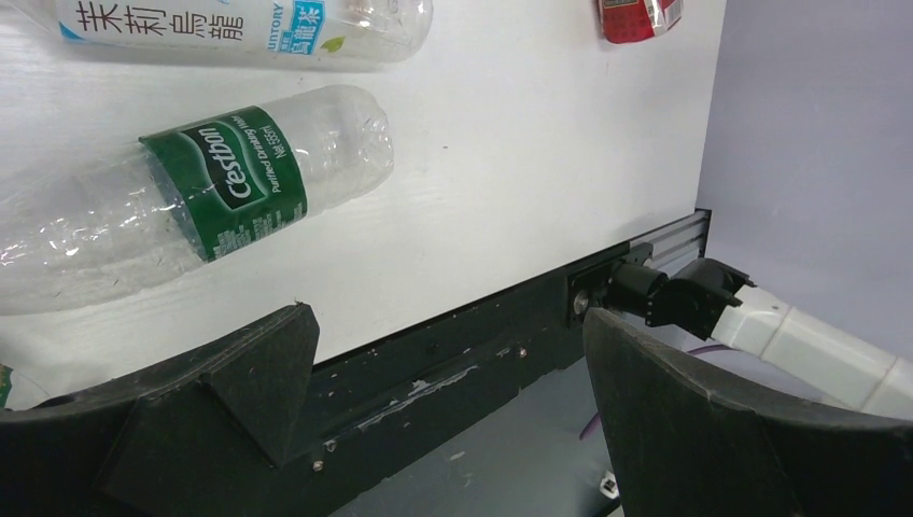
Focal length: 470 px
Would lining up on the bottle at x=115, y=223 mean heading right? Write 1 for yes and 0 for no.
0
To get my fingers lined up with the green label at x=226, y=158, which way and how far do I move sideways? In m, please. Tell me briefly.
Probably 0.105 m left.
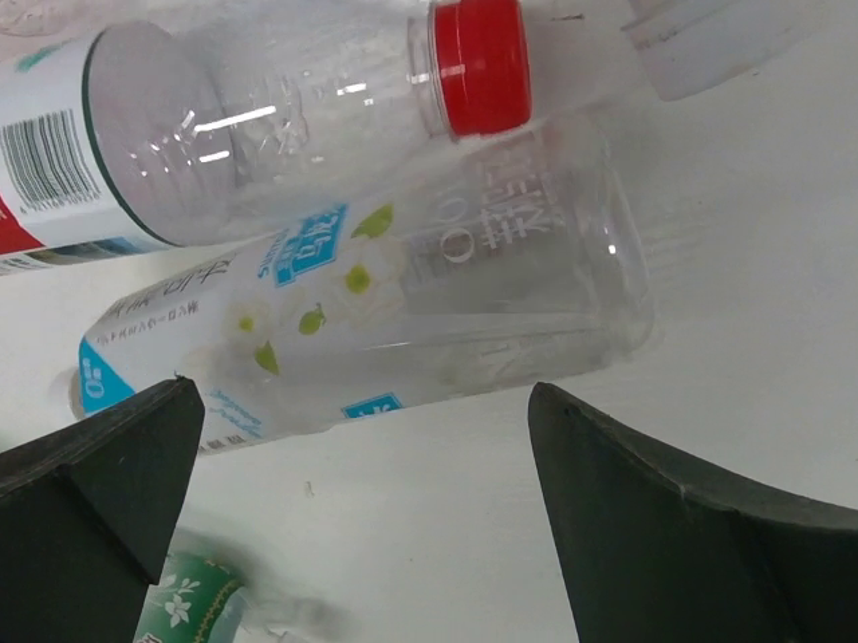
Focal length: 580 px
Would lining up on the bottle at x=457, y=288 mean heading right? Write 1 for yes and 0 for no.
1
